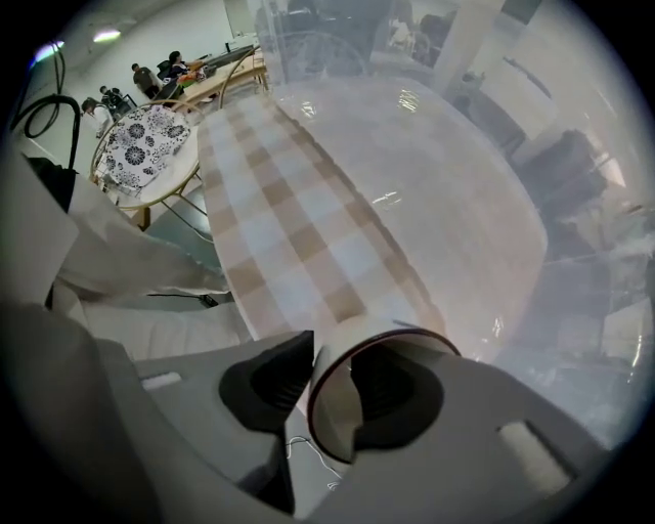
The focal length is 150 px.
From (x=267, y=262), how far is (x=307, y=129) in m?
0.210

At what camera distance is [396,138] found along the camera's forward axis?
0.659ft

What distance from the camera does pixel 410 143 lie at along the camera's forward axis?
200mm

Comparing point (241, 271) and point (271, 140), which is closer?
point (241, 271)

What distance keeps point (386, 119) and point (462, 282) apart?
292mm

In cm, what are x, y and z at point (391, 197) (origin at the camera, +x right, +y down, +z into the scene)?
(7.5, -7.4, 17.5)

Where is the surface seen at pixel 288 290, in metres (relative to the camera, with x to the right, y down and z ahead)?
(-0.042, 0.033, 0.148)

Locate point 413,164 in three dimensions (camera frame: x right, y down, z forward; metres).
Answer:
(0.123, -0.136, 0.190)

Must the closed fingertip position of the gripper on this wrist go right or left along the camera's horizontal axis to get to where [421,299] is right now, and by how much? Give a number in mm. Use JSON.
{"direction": "right", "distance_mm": 105}

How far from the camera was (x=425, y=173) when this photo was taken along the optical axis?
18.7cm

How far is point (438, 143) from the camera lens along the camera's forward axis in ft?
0.681

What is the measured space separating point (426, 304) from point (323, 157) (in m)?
0.220

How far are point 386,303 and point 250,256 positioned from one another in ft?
0.490

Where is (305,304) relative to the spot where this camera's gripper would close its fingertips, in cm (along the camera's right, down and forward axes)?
(-1.7, -0.7, 3.8)

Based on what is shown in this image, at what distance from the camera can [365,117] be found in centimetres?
21.0

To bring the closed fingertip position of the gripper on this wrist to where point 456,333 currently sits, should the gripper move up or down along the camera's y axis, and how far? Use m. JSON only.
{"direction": "down", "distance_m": 0.038}

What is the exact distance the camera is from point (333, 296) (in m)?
0.147

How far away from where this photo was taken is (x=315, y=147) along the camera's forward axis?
0.618 ft

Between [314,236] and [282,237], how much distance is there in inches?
1.33

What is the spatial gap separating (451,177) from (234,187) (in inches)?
12.47

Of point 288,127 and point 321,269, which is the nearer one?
point 321,269

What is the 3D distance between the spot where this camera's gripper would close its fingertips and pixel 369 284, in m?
0.070

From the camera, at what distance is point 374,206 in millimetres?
171

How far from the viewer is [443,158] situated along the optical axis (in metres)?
0.199

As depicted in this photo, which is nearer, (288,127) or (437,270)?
(437,270)
